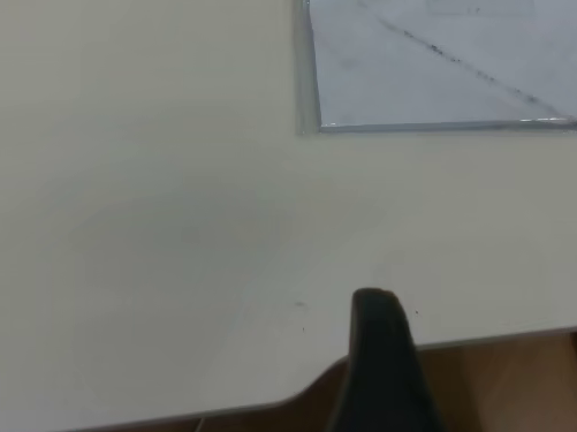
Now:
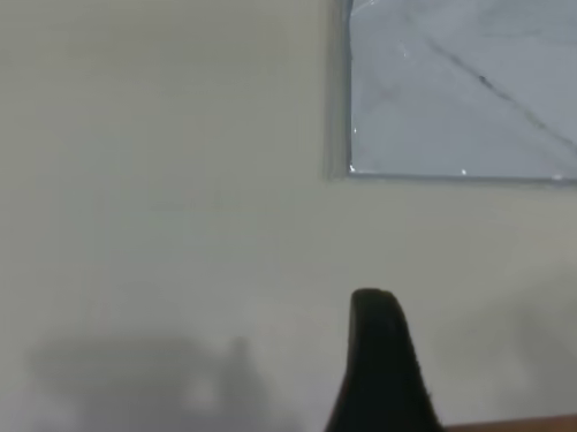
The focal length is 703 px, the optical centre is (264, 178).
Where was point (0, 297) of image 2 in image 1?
[2, 246]
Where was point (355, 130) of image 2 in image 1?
[322, 94]
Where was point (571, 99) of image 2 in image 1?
[516, 59]
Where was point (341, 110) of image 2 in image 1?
[308, 78]
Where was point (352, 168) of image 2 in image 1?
[323, 124]
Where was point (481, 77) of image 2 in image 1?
[432, 46]
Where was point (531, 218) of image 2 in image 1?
[493, 157]
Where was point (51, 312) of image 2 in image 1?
[49, 257]
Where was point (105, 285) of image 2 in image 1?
[99, 231]
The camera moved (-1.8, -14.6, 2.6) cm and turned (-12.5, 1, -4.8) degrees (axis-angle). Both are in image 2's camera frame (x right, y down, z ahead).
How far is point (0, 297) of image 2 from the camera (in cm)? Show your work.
Same point in image 1: (2, 246)
Lens distortion: small
With the camera's turn undone = (2, 246) rotated by (12.5, -1, 4.8) degrees = (-12, 69)
Shift in y = 69 - 297 = -228 px
Pixels from centre = 69 - 178 = -109 px
Depth = (focal length * move down - pixels from centre * move ahead) / shift = (703 * (-14.6) - (-109) * 2.6) / (-228) = (-10263.8 - (-283.4)) / (-228) = -9980.4 / (-228) = 43.8 cm
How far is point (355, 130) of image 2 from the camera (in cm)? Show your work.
Same point in image 1: (322, 94)
Lens distortion: small
With the camera's turn undone = (322, 94) rotated by (12.5, -1, 4.8) degrees = (326, -63)
Shift in y = -63 - 130 = -193 px
Pixels from centre = -63 - 178 = -241 px
Depth = (focal length * move down - pixels from centre * move ahead) / shift = (703 * (-14.6) - (-241) * 2.6) / (-193) = (-10263.8 - (-626.6)) / (-193) = -9637.2 / (-193) = 49.9 cm
